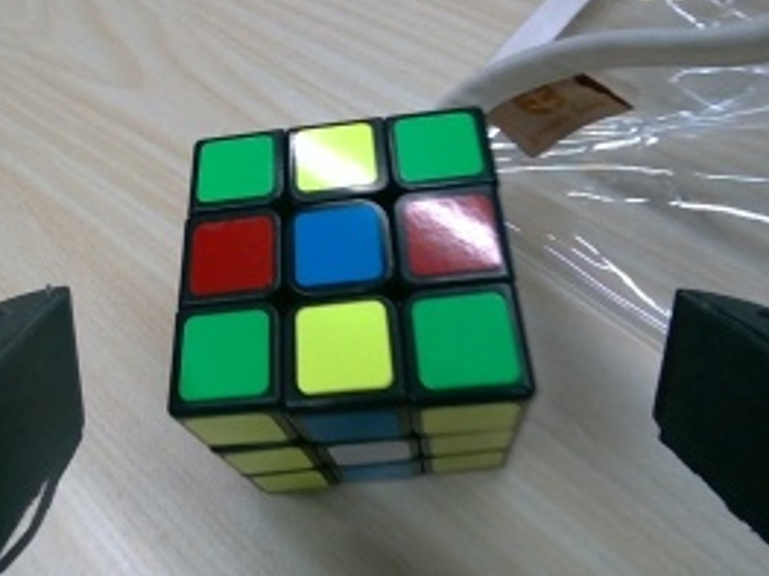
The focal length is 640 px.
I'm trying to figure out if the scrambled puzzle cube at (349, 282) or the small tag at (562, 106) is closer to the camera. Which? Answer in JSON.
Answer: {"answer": "scrambled puzzle cube"}
